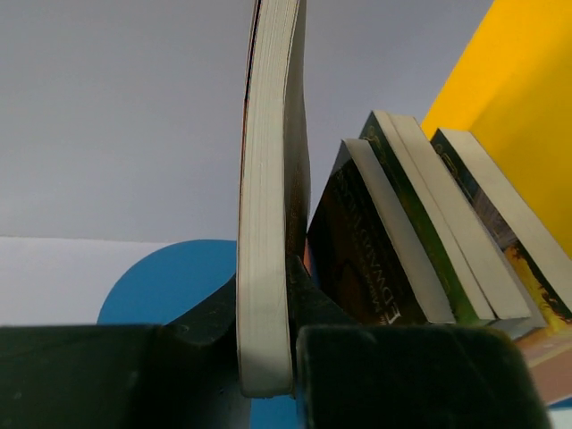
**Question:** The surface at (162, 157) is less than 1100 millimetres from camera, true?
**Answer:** yes

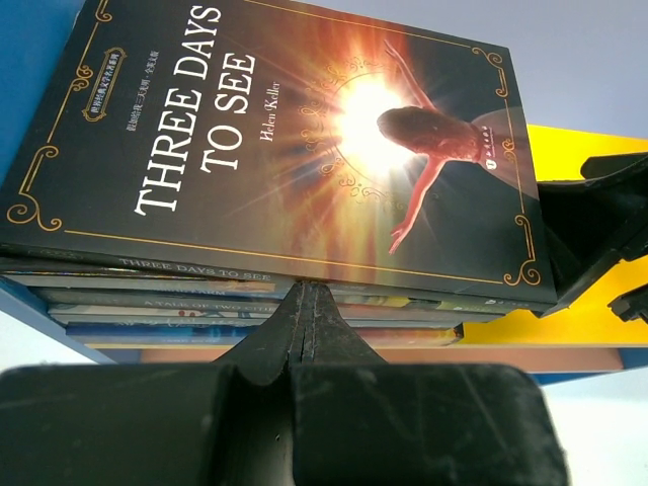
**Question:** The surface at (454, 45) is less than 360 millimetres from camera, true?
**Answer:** yes

